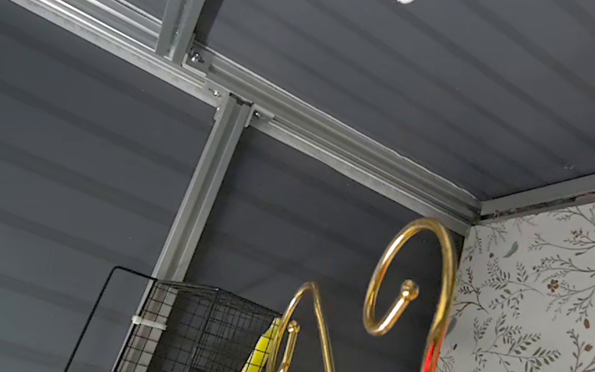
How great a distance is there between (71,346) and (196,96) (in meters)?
0.299

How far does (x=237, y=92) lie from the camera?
663 millimetres

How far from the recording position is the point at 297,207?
0.698 metres

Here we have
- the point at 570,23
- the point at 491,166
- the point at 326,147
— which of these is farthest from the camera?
the point at 326,147

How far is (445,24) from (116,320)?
45.3 cm

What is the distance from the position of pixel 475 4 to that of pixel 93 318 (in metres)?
0.490

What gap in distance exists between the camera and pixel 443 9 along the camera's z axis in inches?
17.03

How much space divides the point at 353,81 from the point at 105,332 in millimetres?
375

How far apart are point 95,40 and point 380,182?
0.384 meters

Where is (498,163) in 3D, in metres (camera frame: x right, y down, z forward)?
(0.263, -0.027, 0.630)

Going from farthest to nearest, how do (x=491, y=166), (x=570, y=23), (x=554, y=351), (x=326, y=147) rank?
(x=326, y=147) → (x=491, y=166) → (x=554, y=351) → (x=570, y=23)

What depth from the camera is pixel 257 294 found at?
661 mm

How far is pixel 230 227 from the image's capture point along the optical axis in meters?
0.665

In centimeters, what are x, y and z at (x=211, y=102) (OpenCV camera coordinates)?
(-9.9, -9.6, 67.7)

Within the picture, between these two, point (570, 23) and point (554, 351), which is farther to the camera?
point (554, 351)

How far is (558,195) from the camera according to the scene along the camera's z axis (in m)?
0.600

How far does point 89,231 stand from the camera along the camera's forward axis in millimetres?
612

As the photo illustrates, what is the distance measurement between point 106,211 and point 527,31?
1.564 feet

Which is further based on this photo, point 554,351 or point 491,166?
point 491,166

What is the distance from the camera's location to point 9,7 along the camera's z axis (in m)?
0.627

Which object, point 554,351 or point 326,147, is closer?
point 554,351

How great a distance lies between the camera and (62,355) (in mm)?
581

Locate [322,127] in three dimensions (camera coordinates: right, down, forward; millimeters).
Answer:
(39, -72, 696)
